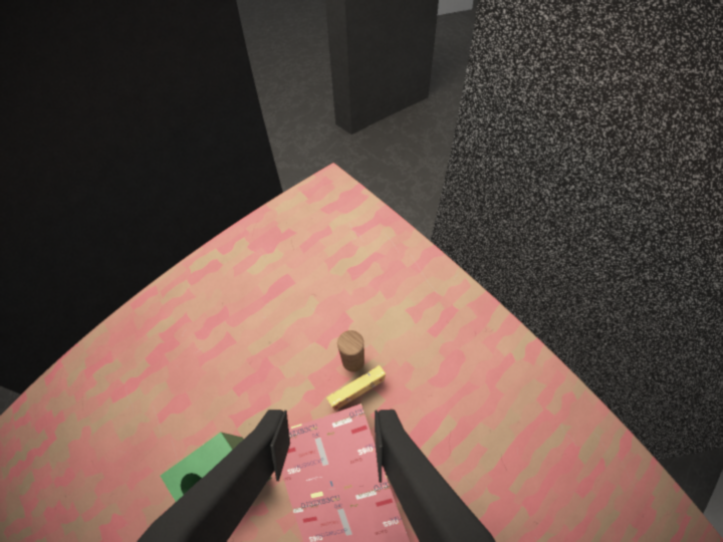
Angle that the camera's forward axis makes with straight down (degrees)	31
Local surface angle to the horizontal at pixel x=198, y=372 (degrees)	0
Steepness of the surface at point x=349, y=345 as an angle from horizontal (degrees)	0
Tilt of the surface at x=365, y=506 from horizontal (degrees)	17
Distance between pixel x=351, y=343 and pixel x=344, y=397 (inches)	2.2
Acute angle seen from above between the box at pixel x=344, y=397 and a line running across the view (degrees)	32
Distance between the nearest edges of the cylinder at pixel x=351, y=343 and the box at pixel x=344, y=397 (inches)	0.5
